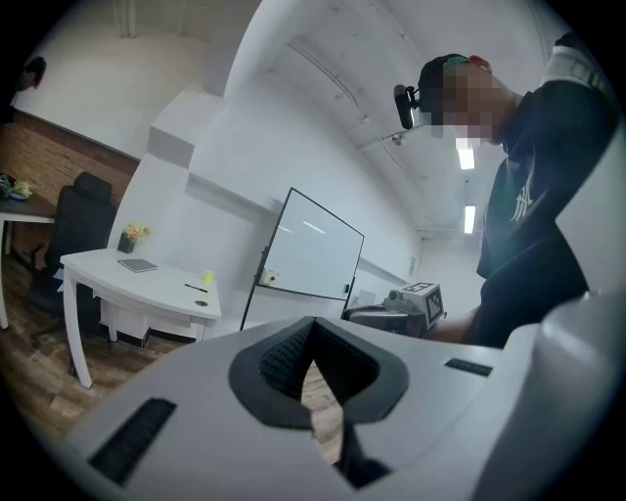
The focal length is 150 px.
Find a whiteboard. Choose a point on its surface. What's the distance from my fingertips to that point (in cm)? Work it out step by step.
Where the fingertips would meet: at (322, 314), depth ≈ 11.0 cm
Whiteboard: at (314, 252), depth ≈ 144.7 cm
Ahead = object depth − fingertip depth = 144.7 − 11.0 = 133.7 cm
Right of the fingertips ≈ 1.3 cm
Down from the fingertips ≈ 0.6 cm
Total distance = √(ahead² + right² + down²) = √(133.7² + 1.3² + 0.6²) = 133.7 cm
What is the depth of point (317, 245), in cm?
146.4
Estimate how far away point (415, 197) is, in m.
2.830
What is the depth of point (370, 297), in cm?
216.3
